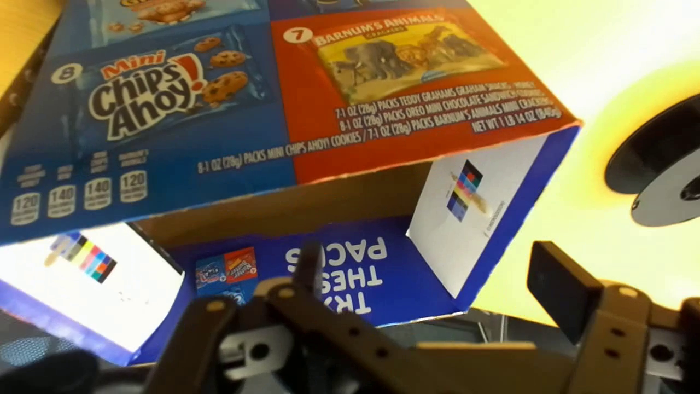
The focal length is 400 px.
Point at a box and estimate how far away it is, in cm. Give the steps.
Position in the image: (219, 110)
Opposite edges: (17, 126), (494, 31)
Apparent size = √((494 − 17)² + (126 − 31)²) = 486 px
Physical size ≈ 23.4 cm
Distance = focal length × physical size / apparent size = 400 × 23.4 / 486 = 19.3 cm
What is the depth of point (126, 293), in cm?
25.2
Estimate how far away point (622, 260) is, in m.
0.881
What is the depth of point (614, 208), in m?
0.709
